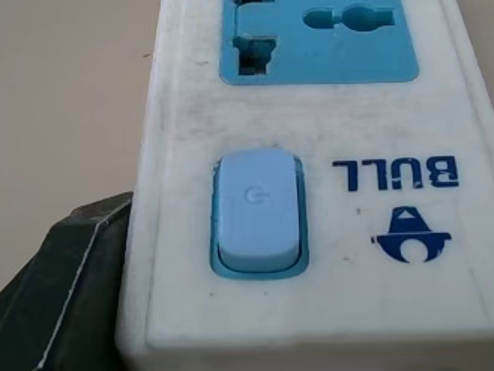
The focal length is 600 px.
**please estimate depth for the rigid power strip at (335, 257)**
Close to 3.0 in.

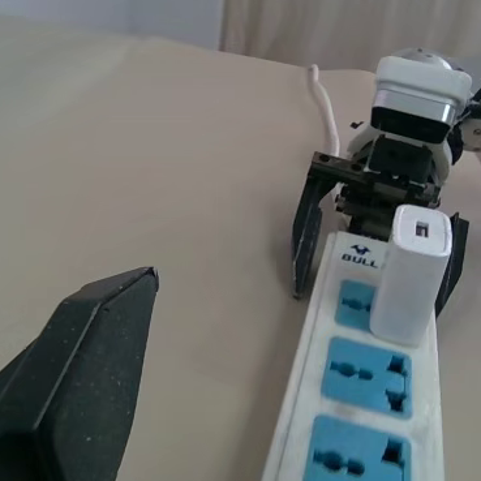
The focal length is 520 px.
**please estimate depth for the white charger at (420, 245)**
Close to 7.6 in.

